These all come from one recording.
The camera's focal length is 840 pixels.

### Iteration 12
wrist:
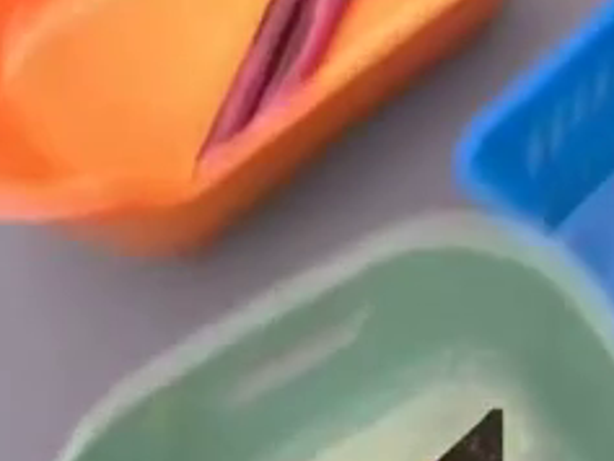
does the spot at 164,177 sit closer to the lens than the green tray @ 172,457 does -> no
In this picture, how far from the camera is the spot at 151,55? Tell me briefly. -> Looks like 245 mm.

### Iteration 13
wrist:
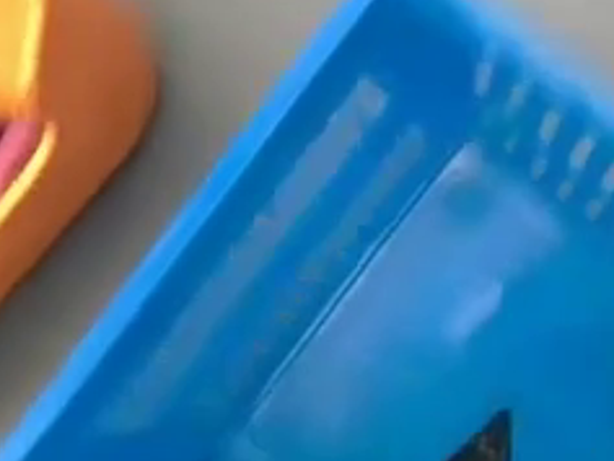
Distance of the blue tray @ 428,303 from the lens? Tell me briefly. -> Looks like 179 mm.
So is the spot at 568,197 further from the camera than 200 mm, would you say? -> no
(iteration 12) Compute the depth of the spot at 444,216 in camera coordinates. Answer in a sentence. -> The spot at 444,216 sits about 213 mm away.
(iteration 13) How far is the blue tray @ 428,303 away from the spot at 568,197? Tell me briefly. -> Around 39 mm, point to point.

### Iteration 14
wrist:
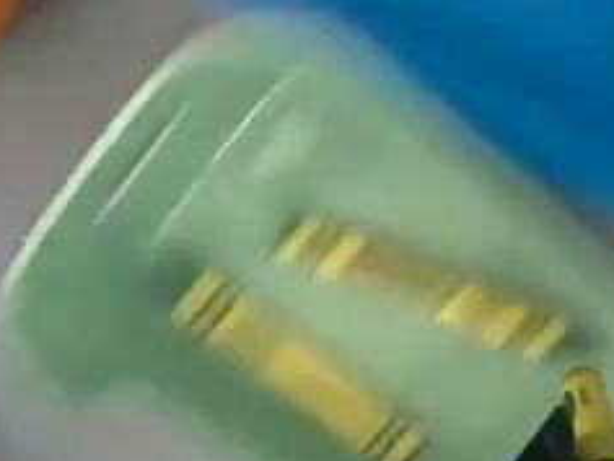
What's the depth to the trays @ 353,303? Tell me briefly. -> Estimated at 237 mm.

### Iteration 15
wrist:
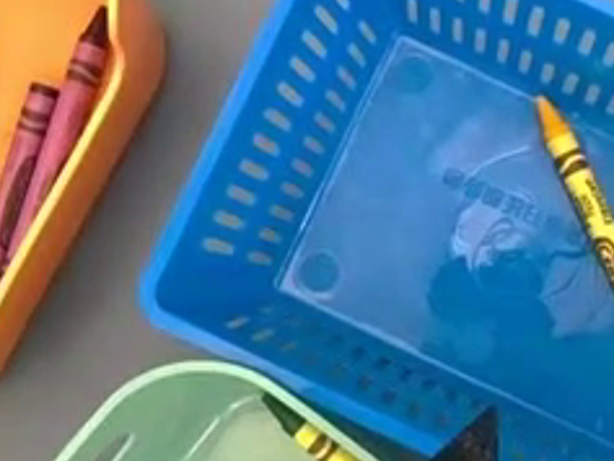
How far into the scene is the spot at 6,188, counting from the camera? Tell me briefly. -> Roughly 262 mm.

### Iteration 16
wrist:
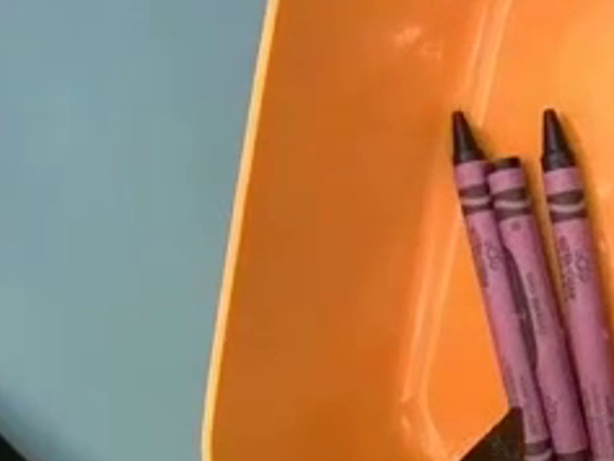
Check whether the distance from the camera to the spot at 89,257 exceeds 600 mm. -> no
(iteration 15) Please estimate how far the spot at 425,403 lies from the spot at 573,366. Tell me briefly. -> Best guess: 51 mm.
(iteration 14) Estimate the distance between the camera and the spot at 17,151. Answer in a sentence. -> I'd say 245 mm.
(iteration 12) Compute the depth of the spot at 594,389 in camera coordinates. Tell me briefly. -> Close to 157 mm.
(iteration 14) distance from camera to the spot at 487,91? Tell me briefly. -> 183 mm, roughly.
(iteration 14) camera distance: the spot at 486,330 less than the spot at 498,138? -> no
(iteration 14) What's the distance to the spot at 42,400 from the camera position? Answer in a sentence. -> The depth is 266 mm.
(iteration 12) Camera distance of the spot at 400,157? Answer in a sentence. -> It's about 225 mm away.
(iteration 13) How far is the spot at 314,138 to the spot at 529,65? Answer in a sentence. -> The distance is about 38 mm.
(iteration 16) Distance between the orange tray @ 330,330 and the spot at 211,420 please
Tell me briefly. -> Roughly 33 mm.
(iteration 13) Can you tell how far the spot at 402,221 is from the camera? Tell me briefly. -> Approximately 182 mm.
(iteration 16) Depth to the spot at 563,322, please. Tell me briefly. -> Depth: 181 mm.
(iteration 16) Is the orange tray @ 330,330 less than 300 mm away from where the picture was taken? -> yes
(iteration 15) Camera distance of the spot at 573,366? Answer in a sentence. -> That's 233 mm.
